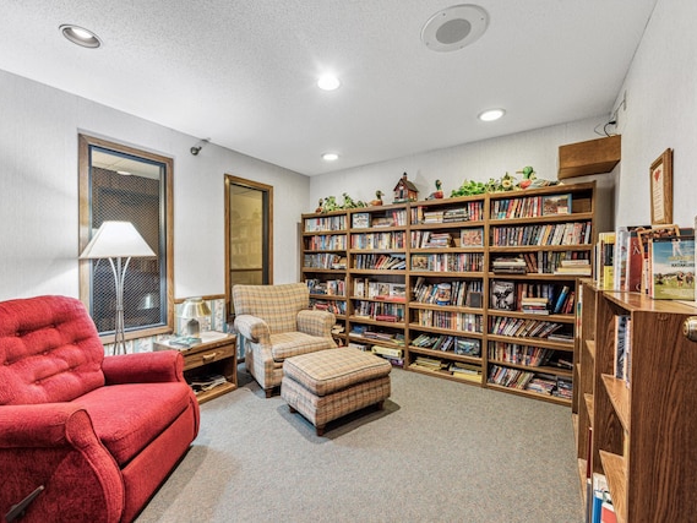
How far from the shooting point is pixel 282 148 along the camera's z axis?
131 inches

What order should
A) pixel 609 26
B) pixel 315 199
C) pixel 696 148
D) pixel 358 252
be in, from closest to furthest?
1. pixel 696 148
2. pixel 609 26
3. pixel 358 252
4. pixel 315 199

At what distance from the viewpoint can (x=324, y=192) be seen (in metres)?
4.30

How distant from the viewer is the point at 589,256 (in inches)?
101

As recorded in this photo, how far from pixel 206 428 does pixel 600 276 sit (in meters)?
2.52

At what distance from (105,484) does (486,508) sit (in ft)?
5.49

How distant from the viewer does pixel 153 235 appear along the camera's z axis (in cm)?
274

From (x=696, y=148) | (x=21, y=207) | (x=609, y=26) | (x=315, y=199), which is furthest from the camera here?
(x=315, y=199)

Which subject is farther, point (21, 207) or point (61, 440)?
point (21, 207)

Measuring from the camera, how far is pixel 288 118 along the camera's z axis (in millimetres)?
2605

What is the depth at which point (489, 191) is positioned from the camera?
9.60 ft

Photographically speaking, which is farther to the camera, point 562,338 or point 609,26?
point 562,338

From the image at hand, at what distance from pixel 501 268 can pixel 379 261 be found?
1306mm

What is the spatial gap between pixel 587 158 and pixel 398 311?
212cm

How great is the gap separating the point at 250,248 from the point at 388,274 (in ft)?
5.56

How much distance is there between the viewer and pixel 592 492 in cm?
125

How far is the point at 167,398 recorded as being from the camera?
164 cm

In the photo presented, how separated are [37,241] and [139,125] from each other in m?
1.21

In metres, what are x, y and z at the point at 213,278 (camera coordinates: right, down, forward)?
(-1.42, 0.18, 3.19)

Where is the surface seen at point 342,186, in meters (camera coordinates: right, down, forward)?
(-0.09, -1.00, 4.12)

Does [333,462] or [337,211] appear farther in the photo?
[337,211]

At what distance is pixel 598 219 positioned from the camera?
258cm

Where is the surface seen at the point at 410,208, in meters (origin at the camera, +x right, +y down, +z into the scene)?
(0.67, -0.57, 3.35)
